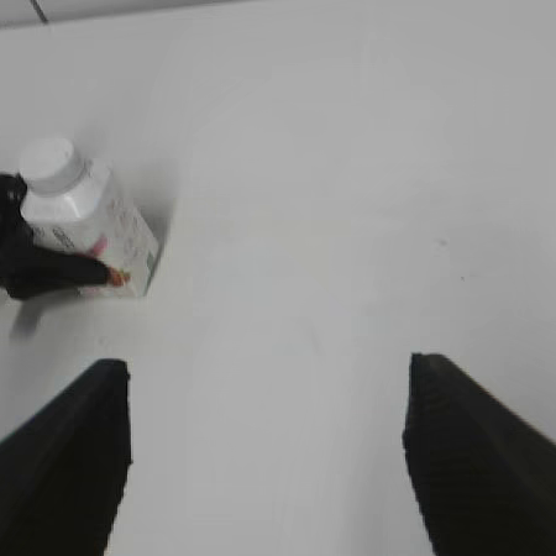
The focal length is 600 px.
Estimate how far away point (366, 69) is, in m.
0.55
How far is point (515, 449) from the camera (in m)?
0.08
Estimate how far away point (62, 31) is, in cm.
71.6
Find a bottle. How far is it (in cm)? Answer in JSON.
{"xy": [95, 221], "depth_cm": 40.7}
